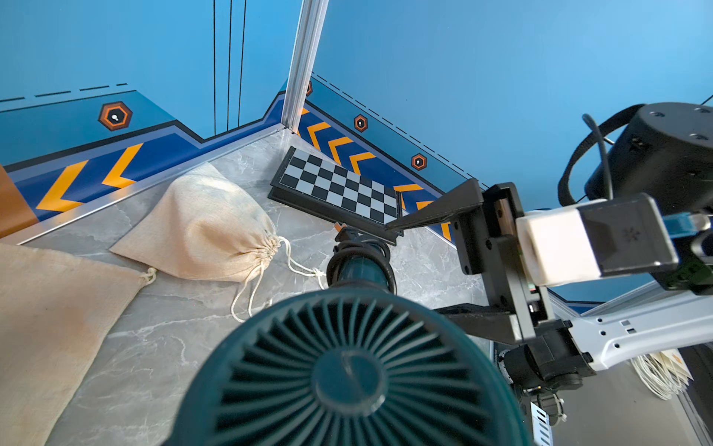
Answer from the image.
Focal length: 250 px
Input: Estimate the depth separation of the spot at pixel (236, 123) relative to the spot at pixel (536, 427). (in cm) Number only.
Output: 20.6
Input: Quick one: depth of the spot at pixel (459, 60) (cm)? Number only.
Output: 55.0
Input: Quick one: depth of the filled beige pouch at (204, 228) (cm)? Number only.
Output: 36.4
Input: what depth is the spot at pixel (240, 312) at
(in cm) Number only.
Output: 38.4
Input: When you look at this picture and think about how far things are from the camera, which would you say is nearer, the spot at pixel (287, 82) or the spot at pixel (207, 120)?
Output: spot at pixel (207, 120)
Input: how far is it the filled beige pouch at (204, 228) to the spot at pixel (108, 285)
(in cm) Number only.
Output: 13.6
